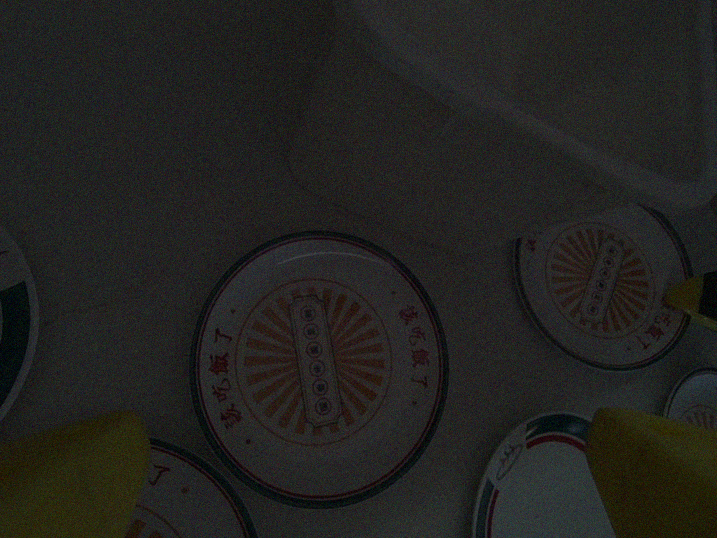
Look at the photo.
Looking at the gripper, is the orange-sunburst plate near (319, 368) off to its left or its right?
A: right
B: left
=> B
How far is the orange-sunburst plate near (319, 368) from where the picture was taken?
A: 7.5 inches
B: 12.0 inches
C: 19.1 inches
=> B
